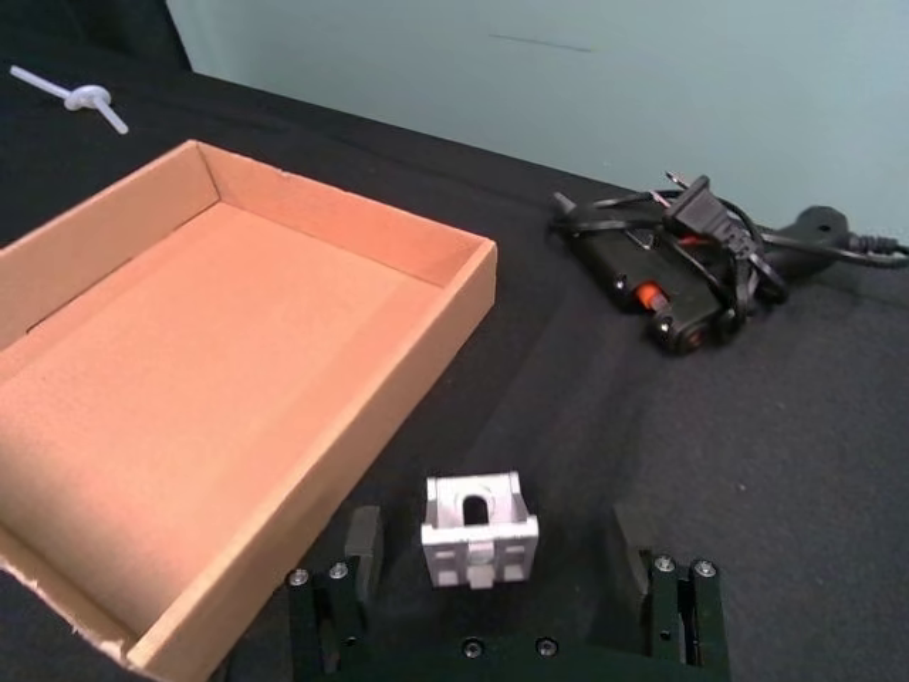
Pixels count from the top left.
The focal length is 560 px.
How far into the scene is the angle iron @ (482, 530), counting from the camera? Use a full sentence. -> Relative to the camera, the angle iron @ (482, 530) sits at a depth of 16.7 cm.
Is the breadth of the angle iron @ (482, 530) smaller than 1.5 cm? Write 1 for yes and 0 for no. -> 0
